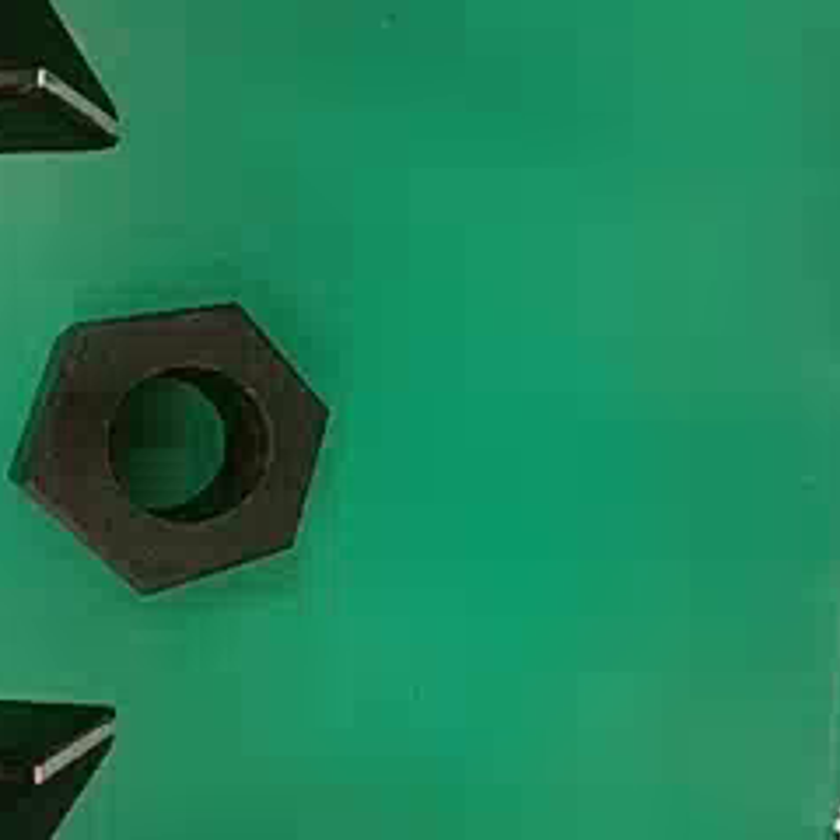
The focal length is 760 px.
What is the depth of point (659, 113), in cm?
44.2
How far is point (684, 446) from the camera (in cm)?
45.3
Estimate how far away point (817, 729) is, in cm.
52.9
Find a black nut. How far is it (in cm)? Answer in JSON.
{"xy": [71, 421], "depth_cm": 22.7}
